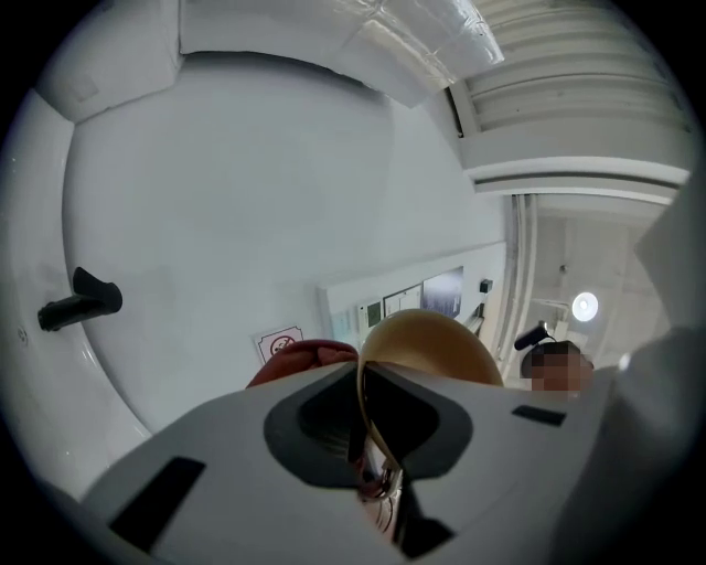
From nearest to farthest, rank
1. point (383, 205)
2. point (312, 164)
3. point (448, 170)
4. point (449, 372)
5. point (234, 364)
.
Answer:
point (449, 372) → point (234, 364) → point (312, 164) → point (383, 205) → point (448, 170)

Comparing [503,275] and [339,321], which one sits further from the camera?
[503,275]

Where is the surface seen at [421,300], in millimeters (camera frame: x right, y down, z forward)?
(263, 83, 631)

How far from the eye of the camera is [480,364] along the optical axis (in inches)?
4.74

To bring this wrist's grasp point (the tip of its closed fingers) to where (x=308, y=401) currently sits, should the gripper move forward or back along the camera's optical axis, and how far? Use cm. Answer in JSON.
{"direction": "back", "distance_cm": 5.1}

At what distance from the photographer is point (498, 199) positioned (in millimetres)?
1747

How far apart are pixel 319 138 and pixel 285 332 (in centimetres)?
49.4

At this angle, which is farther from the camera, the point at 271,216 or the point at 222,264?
the point at 271,216

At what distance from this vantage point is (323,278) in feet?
1.375

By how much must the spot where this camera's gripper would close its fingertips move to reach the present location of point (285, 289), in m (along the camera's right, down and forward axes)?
(-0.169, -0.031, 0.253)

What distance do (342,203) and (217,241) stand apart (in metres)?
0.305

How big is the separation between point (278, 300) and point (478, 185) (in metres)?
1.525

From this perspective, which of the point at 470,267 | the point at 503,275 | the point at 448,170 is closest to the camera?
the point at 448,170

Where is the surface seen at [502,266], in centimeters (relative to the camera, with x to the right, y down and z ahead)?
(235.2, -21.3, 215.4)

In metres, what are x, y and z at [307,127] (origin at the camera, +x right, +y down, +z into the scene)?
(-0.119, -0.377, 0.317)

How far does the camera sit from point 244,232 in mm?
293

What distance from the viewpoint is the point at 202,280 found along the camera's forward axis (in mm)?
254

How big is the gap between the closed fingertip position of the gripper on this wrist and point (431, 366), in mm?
73

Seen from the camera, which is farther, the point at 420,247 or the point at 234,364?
the point at 420,247

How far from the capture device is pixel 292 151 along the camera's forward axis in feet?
1.034

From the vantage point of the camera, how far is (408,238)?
0.598 m

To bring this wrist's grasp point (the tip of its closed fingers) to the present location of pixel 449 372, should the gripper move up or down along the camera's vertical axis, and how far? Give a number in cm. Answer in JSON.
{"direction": "down", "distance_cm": 3.3}

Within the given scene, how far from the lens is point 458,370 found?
0.419 ft

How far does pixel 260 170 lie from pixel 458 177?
42.46 inches

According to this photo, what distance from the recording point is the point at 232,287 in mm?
292

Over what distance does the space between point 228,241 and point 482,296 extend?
1.810m

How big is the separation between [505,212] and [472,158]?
95.97 inches
